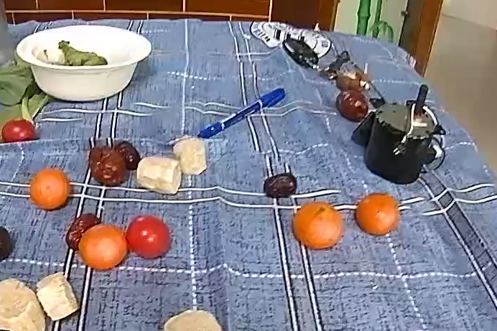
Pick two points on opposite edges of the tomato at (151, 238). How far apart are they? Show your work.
True size ≈ 3.0 cm
Edges: (130, 224), (168, 249)
Size in pixels = √((168 − 130)² + (249 − 224)²) = 45 px
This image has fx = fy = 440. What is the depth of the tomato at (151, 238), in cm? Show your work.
Distance from the camera = focal length × true size / size in pixels = 440 × 3.0 / 45 = 29.3 cm
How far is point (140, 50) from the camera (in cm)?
47.6
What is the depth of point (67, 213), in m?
0.34
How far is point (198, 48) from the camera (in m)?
0.58
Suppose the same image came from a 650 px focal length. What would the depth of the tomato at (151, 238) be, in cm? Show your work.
Distance from the camera = focal length × true size / size in pixels = 650 × 3.0 / 45 = 43.3 cm
